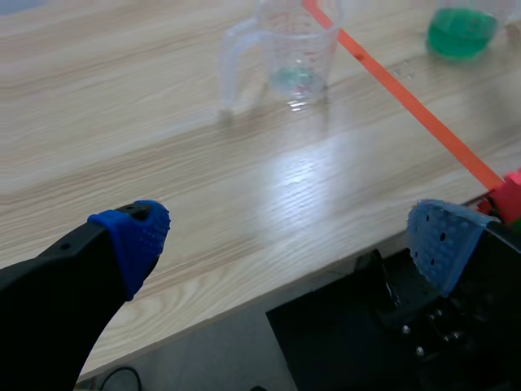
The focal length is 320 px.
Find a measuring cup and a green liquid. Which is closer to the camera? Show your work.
Measuring cup: pixel (297, 46), depth ≈ 30.6 cm
Green liquid: pixel (460, 32), depth ≈ 37.5 cm
Comparison: 30.6 < 37.5
Closer to the camera: measuring cup
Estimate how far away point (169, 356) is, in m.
0.87
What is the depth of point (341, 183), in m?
0.31
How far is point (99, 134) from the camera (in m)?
0.36
